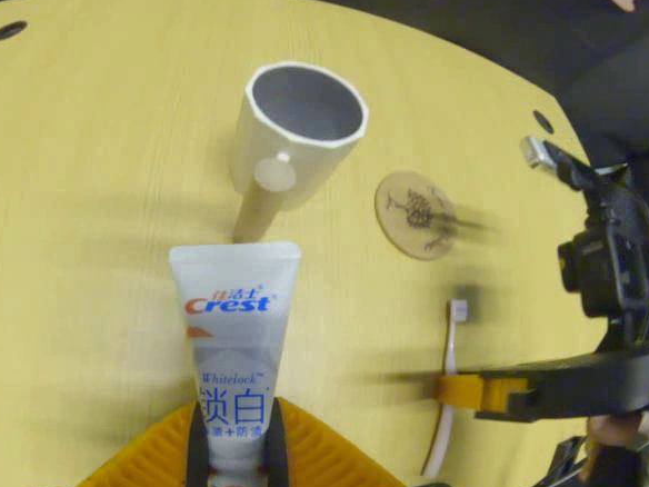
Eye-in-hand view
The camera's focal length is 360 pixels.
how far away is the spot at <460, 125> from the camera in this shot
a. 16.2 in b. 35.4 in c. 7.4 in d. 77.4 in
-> a
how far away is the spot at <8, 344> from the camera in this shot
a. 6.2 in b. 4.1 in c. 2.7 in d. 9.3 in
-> a
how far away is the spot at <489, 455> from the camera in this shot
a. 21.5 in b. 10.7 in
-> b
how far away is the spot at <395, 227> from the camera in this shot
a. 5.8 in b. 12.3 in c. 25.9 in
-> b
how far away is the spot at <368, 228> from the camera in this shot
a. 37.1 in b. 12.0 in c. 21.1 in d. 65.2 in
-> b
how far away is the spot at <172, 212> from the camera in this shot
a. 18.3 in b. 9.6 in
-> b
